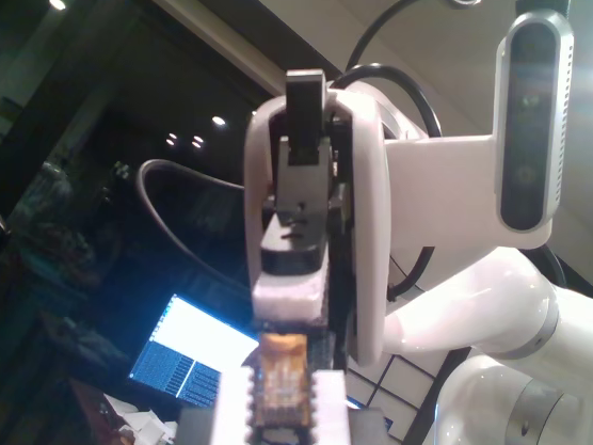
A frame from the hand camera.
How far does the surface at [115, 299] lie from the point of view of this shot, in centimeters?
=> ~234.2 centimeters
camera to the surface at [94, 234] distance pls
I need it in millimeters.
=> ~2326 millimeters
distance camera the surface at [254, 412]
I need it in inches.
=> ~4.8 inches
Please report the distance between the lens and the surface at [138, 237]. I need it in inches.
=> ~93.6 inches
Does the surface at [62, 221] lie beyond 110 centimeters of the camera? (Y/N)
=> Y
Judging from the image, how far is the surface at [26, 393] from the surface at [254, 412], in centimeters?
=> ~238.2 centimeters
